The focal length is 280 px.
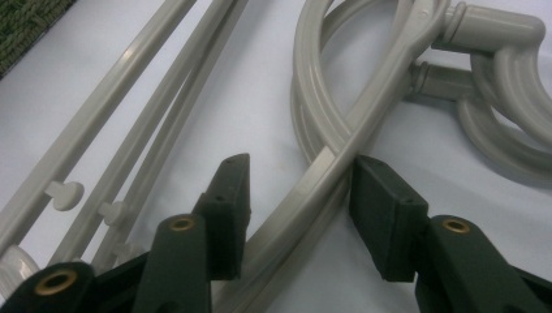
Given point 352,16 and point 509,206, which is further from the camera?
point 352,16

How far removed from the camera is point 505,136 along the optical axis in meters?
0.11

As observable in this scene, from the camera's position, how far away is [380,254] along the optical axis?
7.4 centimetres

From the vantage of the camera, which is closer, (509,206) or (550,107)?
(550,107)

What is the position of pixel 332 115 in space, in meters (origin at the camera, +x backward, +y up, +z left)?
(-0.085, 0.012, -0.017)

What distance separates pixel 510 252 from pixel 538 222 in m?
0.01

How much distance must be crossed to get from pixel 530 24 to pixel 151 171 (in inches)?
5.75

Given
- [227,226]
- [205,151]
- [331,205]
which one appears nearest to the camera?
[227,226]

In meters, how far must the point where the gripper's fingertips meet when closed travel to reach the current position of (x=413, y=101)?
0.06

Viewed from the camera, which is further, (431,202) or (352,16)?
(352,16)

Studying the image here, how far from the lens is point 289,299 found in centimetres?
10.6

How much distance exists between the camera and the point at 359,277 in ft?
0.35

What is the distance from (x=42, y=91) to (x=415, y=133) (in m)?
0.25

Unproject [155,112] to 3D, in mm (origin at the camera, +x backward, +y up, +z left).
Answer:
(-116, 18, 49)

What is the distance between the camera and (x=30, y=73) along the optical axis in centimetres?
21.7

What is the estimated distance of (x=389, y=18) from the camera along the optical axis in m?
0.15

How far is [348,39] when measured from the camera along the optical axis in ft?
0.49

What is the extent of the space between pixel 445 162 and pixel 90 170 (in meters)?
0.18

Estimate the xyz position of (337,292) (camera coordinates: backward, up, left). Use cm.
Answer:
(-10.6, -5.1, -2.4)

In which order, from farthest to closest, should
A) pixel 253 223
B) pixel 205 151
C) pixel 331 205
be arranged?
pixel 205 151 > pixel 253 223 > pixel 331 205

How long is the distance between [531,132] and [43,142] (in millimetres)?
247

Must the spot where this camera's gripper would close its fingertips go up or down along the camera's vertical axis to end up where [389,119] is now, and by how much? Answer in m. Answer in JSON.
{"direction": "up", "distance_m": 0.023}

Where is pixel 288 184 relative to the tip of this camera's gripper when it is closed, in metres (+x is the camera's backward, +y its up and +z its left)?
(-0.016, -0.006, 0.003)

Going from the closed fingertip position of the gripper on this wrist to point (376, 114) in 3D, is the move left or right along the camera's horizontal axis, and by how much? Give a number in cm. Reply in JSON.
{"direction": "right", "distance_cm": 2.1}

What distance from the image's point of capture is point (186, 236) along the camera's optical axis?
60 mm

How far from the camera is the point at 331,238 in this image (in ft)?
0.37

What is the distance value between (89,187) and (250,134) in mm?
98
